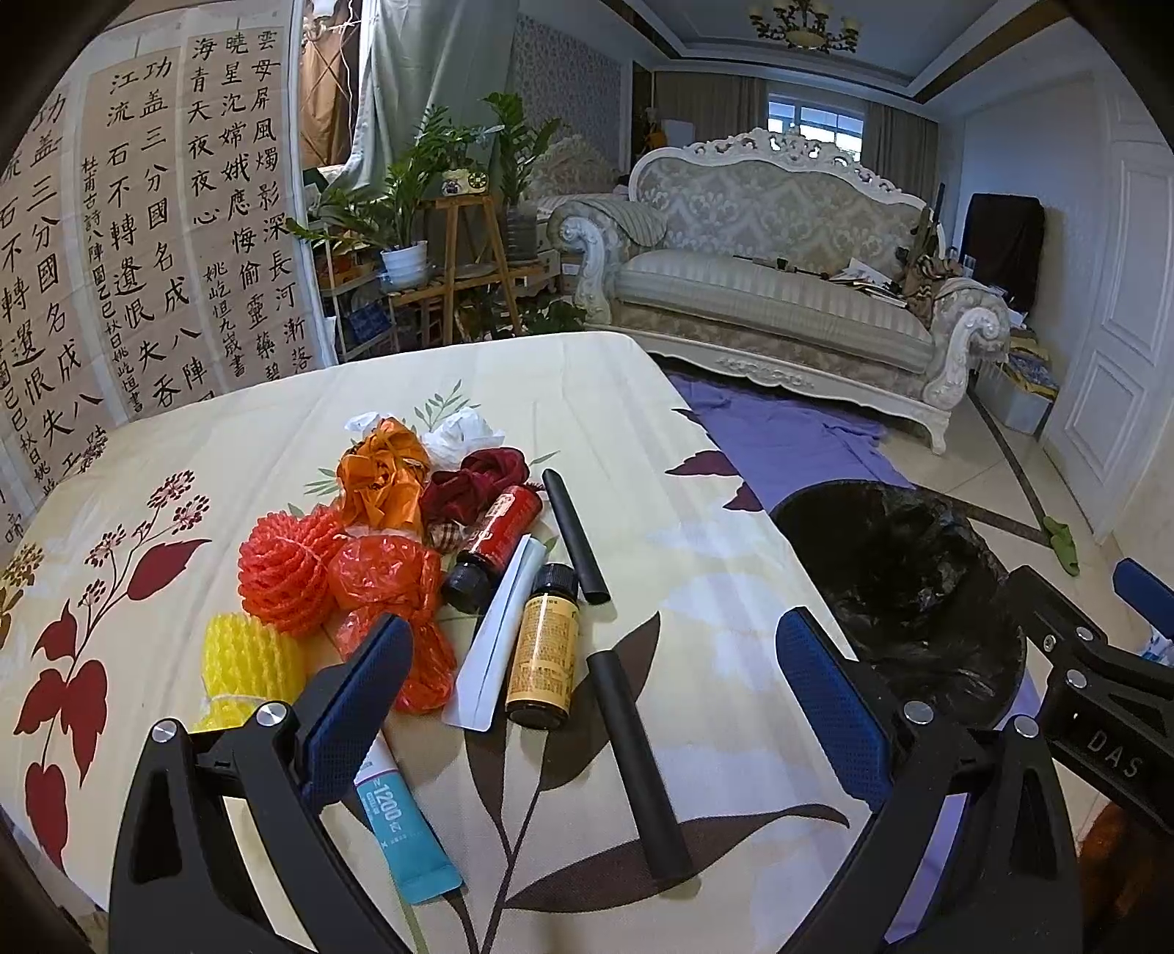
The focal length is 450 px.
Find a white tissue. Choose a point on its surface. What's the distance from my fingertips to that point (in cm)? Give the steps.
Where the fingertips would meet: at (592, 611), depth: about 13.1 cm
White tissue: at (462, 432), depth: about 25.7 cm
Ahead = object depth - fingertip depth = 25.7 - 13.1 = 12.6 cm
Right of the fingertips: about -7.7 cm
Down from the fingertips: about -7.1 cm
Distance = sqrt(ahead^2 + right^2 + down^2) = sqrt(12.6^2 + (-7.7)^2 + (-7.1)^2) = 16.4 cm
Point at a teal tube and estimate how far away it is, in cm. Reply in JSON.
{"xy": [401, 839], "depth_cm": 11.0}
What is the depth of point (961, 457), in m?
1.423
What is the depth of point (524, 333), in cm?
156.5
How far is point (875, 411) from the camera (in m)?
1.573
